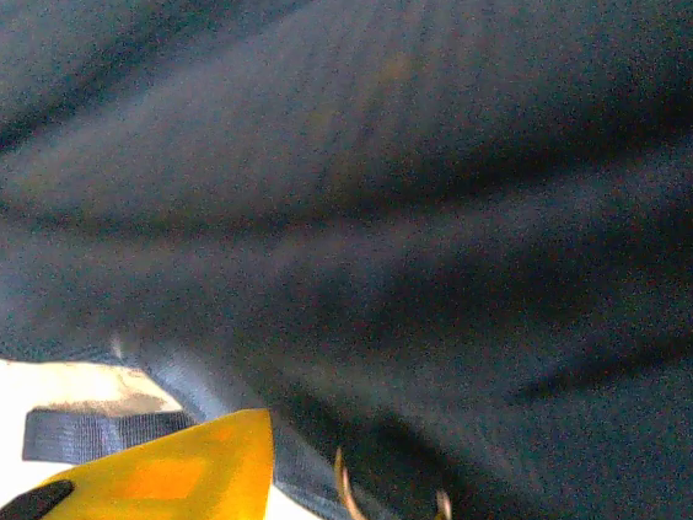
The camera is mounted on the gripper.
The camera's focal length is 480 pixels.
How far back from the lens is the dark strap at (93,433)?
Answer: 23.8 centimeters
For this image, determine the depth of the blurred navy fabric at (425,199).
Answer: 20.1 centimeters
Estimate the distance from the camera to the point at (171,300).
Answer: 22.0 centimeters
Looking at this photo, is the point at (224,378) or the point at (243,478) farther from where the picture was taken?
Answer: The point at (224,378)
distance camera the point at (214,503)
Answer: 6.2 centimeters
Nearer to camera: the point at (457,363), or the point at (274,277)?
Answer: The point at (457,363)
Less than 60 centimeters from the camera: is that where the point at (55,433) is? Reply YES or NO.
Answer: YES
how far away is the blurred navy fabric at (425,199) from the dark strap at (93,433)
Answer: 19.6 centimeters
